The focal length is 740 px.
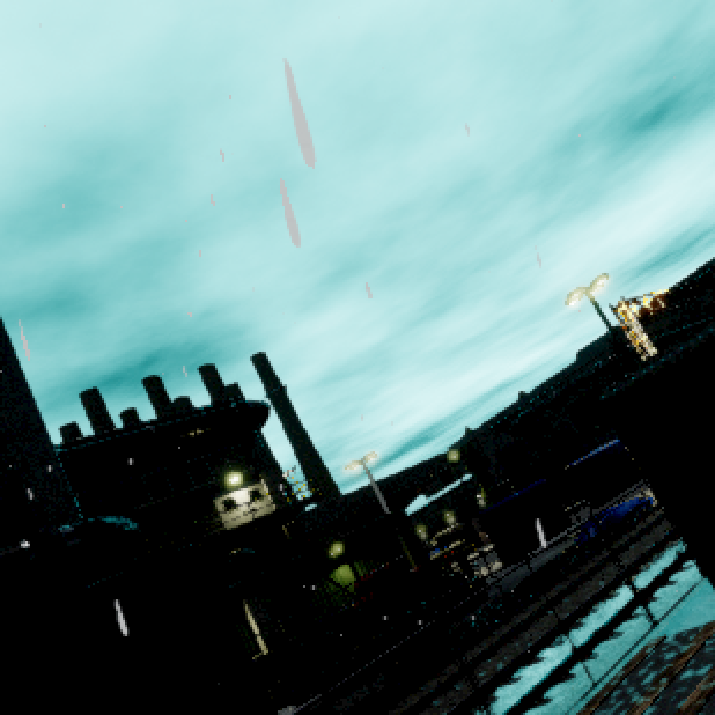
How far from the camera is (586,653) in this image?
12381 millimetres

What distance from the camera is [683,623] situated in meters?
12.3

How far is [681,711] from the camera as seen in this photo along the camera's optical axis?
477 centimetres

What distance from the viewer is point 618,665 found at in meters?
11.3

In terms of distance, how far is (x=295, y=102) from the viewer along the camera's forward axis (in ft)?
4.04

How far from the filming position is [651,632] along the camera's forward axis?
1208 centimetres

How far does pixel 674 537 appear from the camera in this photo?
18.9 meters

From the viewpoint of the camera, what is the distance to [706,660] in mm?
5467

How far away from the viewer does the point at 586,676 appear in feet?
37.5

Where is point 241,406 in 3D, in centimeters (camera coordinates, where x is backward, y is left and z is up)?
(-3980, 595, -258)

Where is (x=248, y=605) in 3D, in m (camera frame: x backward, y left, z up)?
(-27.50, 3.86, -9.09)
